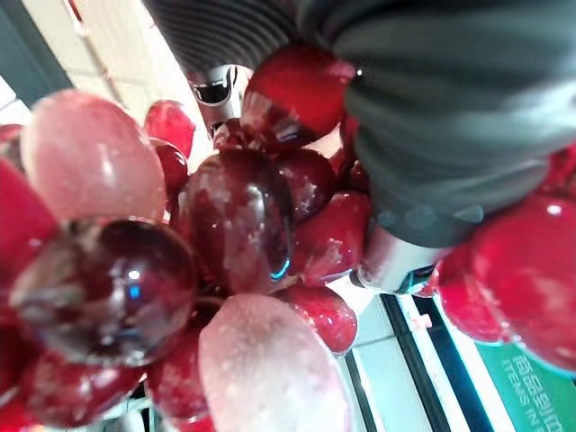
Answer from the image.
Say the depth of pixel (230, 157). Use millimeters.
67mm.
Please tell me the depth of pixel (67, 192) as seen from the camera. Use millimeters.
61mm.
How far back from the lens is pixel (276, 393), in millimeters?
59mm.
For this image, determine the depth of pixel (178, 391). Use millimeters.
68mm.
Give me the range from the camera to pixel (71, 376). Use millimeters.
59mm.
